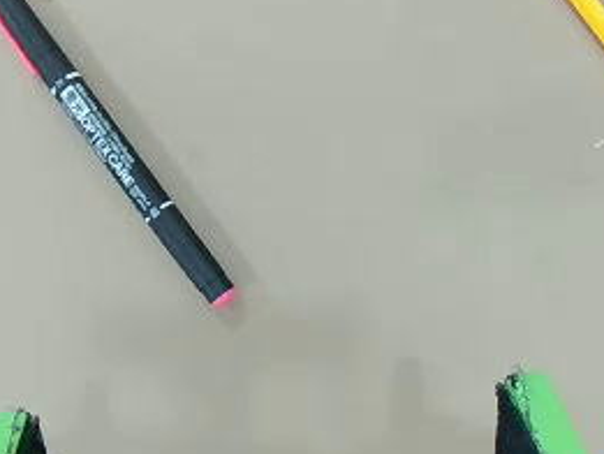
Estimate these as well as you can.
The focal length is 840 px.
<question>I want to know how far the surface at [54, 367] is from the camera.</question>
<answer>0.257 meters</answer>
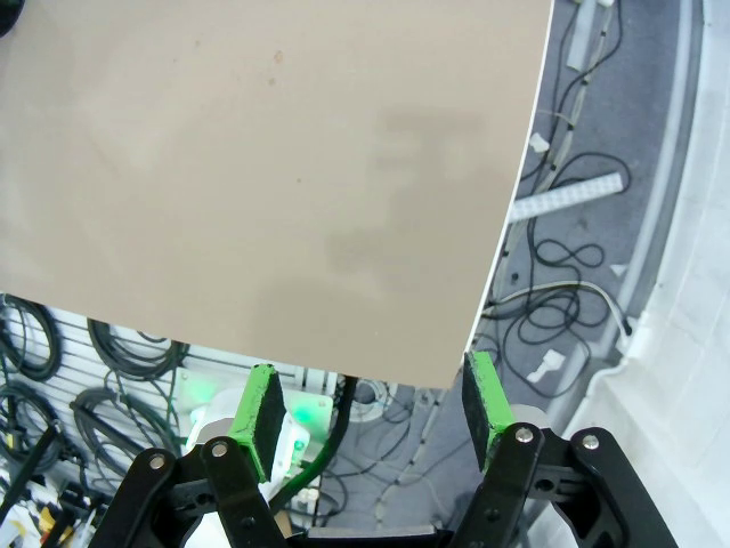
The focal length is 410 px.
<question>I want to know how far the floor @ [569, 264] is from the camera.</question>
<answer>1.175 meters</answer>
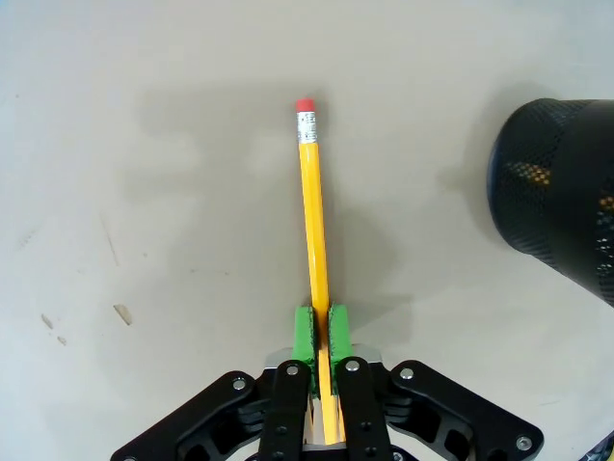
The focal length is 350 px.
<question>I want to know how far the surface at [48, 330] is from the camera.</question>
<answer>0.159 meters</answer>
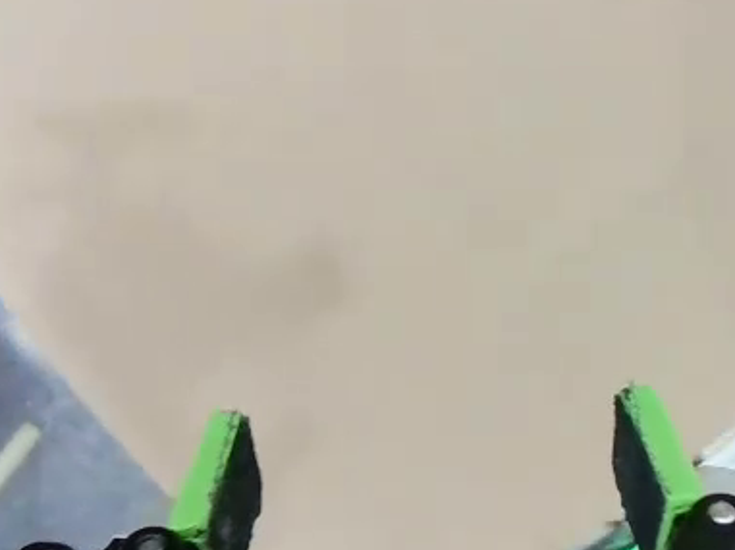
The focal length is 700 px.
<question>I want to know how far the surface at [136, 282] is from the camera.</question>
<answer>0.377 meters</answer>
